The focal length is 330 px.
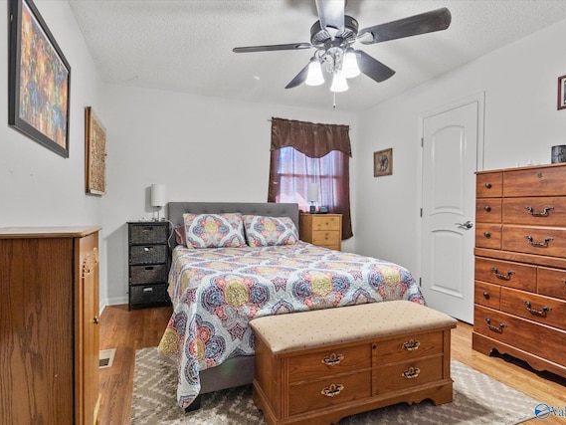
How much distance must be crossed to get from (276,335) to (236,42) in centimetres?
232

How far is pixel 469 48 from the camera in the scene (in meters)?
2.90

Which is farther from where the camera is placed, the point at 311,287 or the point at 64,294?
the point at 311,287

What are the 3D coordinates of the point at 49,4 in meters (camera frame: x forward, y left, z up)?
(1.85, 1.33, 1.18)

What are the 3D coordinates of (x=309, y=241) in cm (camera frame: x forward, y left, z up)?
(427, -34, -37)

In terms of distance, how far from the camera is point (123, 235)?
379 cm

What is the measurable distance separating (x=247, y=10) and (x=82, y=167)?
1.73 meters

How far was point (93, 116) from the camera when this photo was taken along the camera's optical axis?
281cm

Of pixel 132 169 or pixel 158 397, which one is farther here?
pixel 132 169

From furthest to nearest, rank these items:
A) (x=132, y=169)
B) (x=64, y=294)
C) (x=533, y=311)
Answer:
(x=132, y=169) > (x=533, y=311) > (x=64, y=294)

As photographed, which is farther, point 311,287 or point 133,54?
point 133,54

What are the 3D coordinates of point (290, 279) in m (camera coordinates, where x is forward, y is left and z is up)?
(2.05, -0.05, -0.41)

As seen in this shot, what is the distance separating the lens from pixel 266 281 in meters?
1.99

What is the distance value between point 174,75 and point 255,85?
2.84ft

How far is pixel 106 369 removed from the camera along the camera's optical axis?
2.21 meters

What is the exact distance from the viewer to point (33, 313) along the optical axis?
98 centimetres

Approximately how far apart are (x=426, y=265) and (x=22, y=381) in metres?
3.63

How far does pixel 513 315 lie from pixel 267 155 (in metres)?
3.11

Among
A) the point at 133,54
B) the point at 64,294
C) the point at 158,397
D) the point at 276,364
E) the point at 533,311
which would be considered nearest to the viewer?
the point at 64,294

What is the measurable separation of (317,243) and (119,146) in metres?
2.63

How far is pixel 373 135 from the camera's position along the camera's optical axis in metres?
4.56

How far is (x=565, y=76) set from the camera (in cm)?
248

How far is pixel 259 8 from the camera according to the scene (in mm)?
2261
